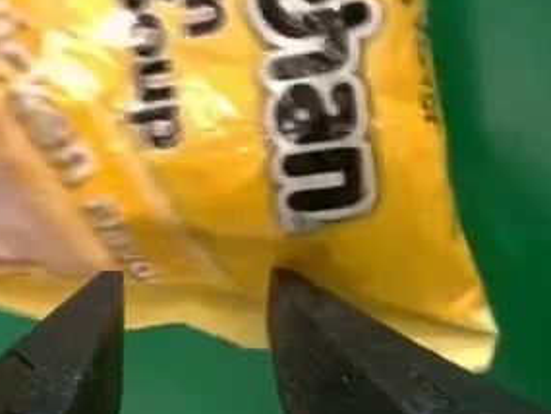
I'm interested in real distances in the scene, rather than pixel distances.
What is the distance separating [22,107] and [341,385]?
66mm

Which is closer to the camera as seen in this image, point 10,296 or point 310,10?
point 310,10

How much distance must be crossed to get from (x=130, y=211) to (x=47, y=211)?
17mm

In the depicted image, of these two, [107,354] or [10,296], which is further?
[10,296]

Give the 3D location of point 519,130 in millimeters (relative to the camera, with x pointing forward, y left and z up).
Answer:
(106, -37, 12)

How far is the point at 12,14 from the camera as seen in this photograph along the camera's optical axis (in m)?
0.10

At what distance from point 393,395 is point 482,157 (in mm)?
54

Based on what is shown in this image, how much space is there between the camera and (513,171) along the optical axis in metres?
0.11

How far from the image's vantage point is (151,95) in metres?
0.10

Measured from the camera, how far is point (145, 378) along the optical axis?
15.4cm

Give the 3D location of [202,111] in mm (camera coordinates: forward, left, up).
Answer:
(94, 11, 14)

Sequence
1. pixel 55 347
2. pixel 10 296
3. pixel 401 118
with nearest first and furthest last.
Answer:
pixel 55 347 < pixel 401 118 < pixel 10 296

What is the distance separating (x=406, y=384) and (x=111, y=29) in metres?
0.07

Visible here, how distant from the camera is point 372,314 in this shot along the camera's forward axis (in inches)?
4.07

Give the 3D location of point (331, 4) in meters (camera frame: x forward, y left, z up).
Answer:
(0.089, -0.007, 0.028)

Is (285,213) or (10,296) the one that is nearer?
(285,213)

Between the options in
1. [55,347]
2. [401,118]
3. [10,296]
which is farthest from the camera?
[10,296]

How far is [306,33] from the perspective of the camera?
9.0 centimetres

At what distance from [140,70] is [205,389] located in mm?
81

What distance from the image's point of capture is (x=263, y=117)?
9.3 centimetres

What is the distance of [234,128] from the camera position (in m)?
0.09

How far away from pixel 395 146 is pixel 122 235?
46 mm

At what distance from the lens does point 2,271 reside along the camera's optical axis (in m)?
0.12
